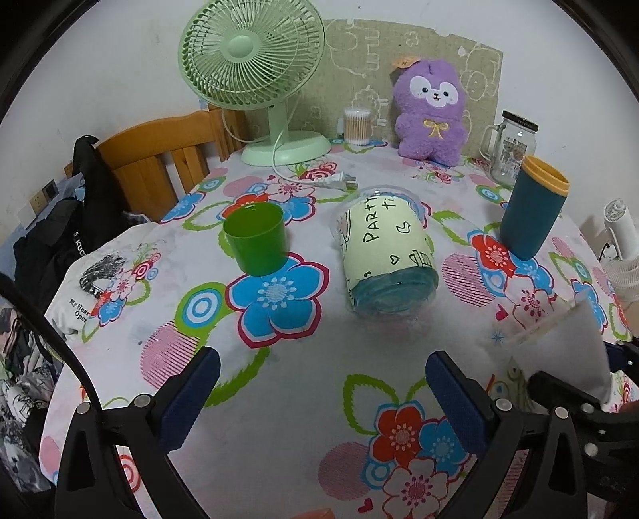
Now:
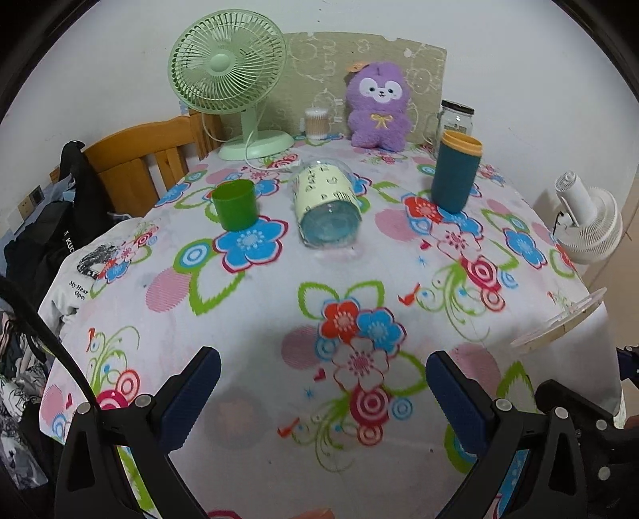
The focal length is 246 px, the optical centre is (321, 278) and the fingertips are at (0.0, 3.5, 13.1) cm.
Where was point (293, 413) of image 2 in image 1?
out of view
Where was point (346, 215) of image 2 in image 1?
[420, 283]
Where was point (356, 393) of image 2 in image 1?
out of view
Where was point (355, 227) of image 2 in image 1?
[427, 295]
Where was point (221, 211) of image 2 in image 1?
[238, 246]
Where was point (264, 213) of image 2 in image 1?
[295, 250]
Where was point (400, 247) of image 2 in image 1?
[473, 317]
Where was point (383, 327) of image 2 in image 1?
[450, 444]
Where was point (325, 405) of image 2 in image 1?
out of view
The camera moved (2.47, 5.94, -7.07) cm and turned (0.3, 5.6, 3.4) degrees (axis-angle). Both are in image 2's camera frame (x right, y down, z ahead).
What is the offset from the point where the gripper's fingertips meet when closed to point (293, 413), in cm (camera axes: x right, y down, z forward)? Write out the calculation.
Match in image 1: out of view, so can't triangulate
Estimated depth ≈ 14.7 cm
Right of the camera ≈ -1.9 cm
Down from the camera ≈ 9.0 cm
Offset = (right, down, depth) - fingertips = (-1.9, 9.0, 14.7) - (0.0, 3.5, 13.1) = (-1.9, 5.5, 1.6) cm
Is that point where the fingertips would close? no
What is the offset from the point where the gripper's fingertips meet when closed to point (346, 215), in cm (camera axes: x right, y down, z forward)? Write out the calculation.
Match in image 1: (420, 283)
Lens distortion: small
Corrected for the turn = (420, 283) rotated by (-0.3, -5.6, -3.4) degrees = (393, 279)
Disparity in y = 279 - 215 = 64 px
Pixels from centre = 279 - 278 = 1 px
Depth = (focal length * move down - pixels from centre * move ahead) / disparity = (246 * 5.94 - 1 * (-7.07)) / 64 = (1461.24 - (-7.07)) / 64 = 1468.31 / 64 = 22.9 cm
Right of the camera ≈ 2.4 cm
Down from the camera ≈ -6.1 cm
Offset = (right, down, depth) - fingertips = (2.4, -6.1, 22.9) - (0.0, 3.5, 13.1) = (2.4, -9.6, 9.8) cm
Is that point where the fingertips would close? no
